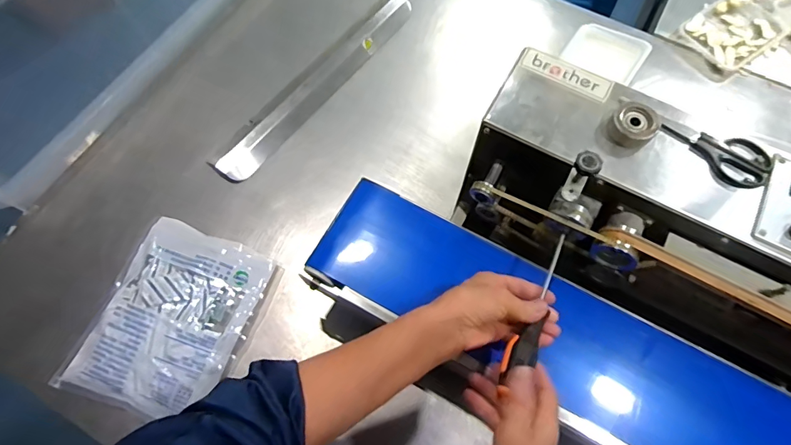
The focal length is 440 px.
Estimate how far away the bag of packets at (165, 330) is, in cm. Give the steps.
Opposite edges: (229, 240), (120, 406)
Actual size ≈ 28.9 cm
Size in pixels = sqrt((229 - 120)^2 + (406 - 240)^2) = 199 px
Depth = focal length * actual size / size in pixels = 440 * 28.9 / 199 = 63.9 cm
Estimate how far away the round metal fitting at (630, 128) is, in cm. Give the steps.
Opposite edges: (606, 125), (661, 125)
Actual size ≈ 6.0 cm
Size in pixels = 661 - 606 = 55 px
Depth = focal length * actual size / size in pixels = 440 * 6.0 / 55 = 48.0 cm
